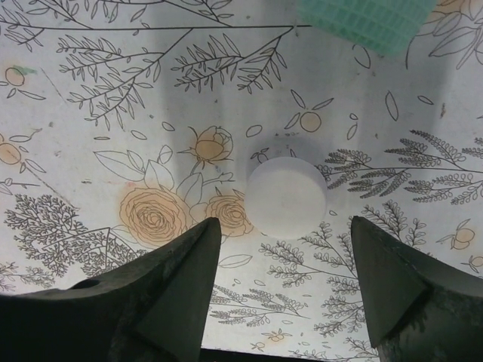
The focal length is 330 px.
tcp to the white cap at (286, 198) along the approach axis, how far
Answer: around 0.4in
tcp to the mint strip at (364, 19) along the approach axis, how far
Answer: around 0.3in
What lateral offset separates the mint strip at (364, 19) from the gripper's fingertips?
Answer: 0.8in right
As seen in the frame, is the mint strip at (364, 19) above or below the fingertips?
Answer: above
